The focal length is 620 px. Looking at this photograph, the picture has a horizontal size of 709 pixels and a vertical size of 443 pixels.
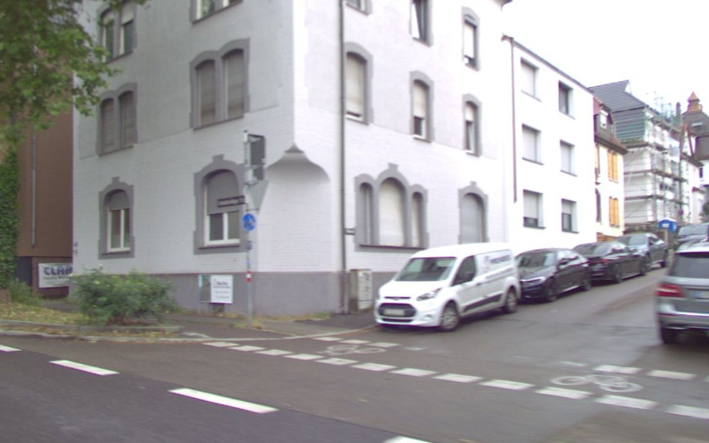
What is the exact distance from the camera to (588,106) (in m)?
33.0

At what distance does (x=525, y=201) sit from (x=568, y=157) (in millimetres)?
6106

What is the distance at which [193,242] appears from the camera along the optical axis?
18100 mm

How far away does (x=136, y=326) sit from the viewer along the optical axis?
12.8 m

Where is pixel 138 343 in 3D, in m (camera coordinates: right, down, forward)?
(-4.01, 2.19, 11.16)

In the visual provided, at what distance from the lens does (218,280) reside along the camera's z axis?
16992mm

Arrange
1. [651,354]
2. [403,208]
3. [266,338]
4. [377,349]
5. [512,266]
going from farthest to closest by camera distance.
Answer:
1. [403,208]
2. [512,266]
3. [377,349]
4. [266,338]
5. [651,354]

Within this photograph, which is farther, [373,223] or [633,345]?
[373,223]

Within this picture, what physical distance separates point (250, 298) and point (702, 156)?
245 feet

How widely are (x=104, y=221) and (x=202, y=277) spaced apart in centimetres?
627

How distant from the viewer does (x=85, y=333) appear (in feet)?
38.1

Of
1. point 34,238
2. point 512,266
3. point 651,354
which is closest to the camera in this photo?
point 651,354

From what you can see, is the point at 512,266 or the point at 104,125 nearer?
the point at 512,266

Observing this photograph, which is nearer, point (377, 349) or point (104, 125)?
point (377, 349)

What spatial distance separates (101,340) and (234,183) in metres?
7.11

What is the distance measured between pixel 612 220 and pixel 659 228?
324 inches

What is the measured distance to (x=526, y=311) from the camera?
1647 cm

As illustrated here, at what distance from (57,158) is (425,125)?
16181mm

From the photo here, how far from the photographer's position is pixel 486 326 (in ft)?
46.8

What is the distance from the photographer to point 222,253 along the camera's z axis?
1716cm

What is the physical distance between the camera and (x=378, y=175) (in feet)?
60.2

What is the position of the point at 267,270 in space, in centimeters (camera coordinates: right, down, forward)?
(-232, 126, 1625)

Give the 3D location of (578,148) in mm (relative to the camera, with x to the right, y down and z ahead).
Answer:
(11058, -3500, 31371)
